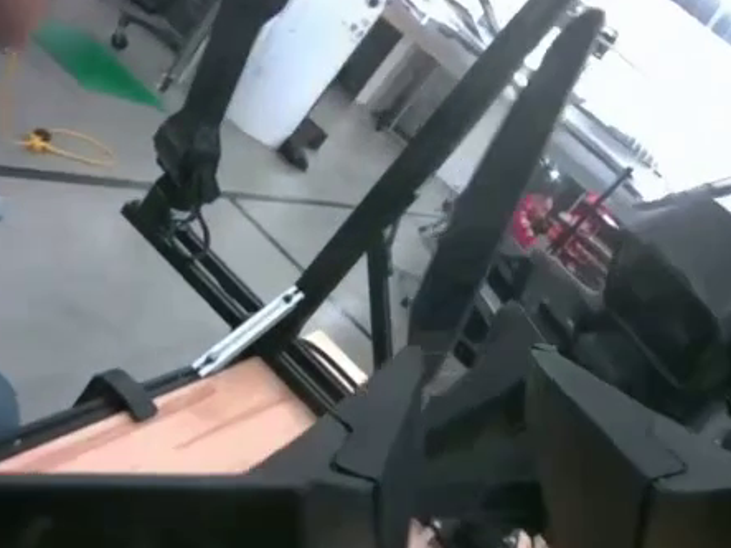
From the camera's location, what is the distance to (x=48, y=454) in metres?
0.441

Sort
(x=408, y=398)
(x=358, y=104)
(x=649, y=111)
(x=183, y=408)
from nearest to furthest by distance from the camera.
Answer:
(x=408, y=398) < (x=183, y=408) < (x=649, y=111) < (x=358, y=104)

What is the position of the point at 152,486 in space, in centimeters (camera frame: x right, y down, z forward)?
(-1.4, 1.4, 3.7)

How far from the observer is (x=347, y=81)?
5.154 m

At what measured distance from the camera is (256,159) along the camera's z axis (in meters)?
4.540

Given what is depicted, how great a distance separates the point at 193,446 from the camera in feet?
1.764

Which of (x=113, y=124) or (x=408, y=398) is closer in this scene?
(x=408, y=398)

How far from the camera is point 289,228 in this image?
3812 mm

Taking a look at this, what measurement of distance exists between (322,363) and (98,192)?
2.248m

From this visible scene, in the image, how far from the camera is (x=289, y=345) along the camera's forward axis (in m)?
0.748

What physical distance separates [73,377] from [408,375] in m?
1.876

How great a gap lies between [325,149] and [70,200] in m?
3.193

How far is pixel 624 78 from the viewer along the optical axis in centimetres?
400.5

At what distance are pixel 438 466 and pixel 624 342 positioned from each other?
84 mm

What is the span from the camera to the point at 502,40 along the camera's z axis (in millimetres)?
581

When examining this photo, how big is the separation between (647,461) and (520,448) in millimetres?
119

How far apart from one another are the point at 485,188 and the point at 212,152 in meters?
0.689

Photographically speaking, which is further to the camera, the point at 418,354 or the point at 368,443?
the point at 418,354

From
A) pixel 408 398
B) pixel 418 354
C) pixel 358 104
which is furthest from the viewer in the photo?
pixel 358 104

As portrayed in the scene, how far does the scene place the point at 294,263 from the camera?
134.58 inches

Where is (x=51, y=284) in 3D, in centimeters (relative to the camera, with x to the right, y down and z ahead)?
(-107.8, 3.7, 197.0)

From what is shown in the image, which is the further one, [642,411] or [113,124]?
[113,124]

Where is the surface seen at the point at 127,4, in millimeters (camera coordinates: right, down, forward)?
(-1956, -2241, 4647)
